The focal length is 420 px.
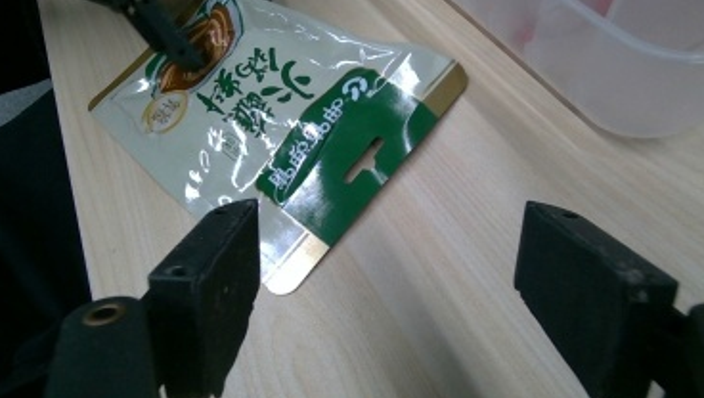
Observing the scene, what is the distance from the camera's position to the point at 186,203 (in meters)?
0.191

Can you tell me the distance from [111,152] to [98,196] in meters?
0.027

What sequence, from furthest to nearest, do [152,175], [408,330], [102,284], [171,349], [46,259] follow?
[46,259] → [152,175] → [102,284] → [408,330] → [171,349]

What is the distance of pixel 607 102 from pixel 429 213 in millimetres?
73

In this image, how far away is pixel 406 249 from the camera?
0.519ft

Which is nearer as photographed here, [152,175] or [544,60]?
[544,60]

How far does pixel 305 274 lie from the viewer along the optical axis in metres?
0.162

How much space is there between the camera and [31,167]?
0.268 metres

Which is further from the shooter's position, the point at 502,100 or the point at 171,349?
the point at 502,100

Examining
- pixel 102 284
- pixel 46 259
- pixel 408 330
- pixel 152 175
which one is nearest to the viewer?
pixel 408 330

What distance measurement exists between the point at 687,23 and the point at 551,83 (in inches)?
1.97

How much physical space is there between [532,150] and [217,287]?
0.140 metres

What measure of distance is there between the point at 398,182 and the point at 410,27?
94 mm

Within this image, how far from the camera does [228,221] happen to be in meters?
0.085

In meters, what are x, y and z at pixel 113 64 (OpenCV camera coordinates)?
(-0.150, -0.085, 0.258)

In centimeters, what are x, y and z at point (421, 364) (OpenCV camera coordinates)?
(2.3, 5.5, 13.8)

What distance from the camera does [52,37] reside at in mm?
289

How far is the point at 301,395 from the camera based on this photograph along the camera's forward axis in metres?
0.141

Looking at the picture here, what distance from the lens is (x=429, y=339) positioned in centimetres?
14.1

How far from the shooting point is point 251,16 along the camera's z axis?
0.218m

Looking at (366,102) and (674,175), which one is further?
(366,102)

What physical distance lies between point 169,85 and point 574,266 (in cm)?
22.4

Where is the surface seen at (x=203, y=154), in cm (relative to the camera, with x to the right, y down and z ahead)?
(-7.3, -2.2, 20.4)
